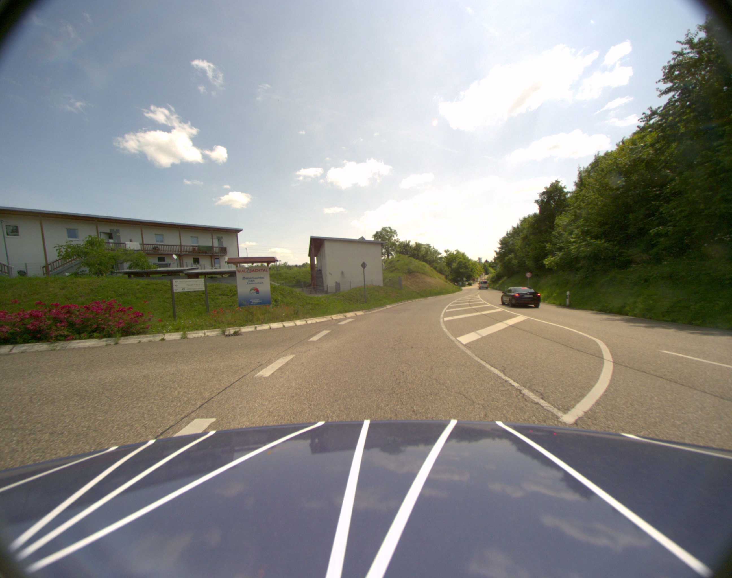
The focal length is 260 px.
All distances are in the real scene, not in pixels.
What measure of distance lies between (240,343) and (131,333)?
10.8ft

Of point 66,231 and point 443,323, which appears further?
point 66,231

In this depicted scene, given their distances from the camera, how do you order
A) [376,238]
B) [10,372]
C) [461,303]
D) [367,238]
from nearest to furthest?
[10,372], [461,303], [367,238], [376,238]

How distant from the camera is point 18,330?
667cm

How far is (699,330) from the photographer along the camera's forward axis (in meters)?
9.29

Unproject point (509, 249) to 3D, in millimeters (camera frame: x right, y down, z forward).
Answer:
(32887, -9774, 59533)

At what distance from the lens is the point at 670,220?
13.1m

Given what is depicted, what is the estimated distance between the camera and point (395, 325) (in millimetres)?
11607

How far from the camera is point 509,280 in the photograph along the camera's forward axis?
59390 millimetres

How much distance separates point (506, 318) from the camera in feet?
45.8

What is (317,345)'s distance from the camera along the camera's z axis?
7371 millimetres

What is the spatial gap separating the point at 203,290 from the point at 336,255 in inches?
814

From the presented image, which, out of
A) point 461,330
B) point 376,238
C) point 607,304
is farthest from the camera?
point 376,238

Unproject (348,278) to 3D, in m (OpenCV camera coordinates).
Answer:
(-2.24, -1.59, 30.54)

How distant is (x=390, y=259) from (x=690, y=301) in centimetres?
5008

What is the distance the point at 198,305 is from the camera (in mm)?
11574

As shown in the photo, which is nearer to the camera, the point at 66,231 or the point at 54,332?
the point at 54,332

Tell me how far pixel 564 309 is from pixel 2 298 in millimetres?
28860

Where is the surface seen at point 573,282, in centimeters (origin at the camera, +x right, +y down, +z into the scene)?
(1695, -75, 2115)

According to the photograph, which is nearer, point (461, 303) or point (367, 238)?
point (461, 303)

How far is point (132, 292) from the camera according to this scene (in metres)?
11.1

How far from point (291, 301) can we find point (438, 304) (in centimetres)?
1533

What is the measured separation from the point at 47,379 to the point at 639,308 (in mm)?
20834
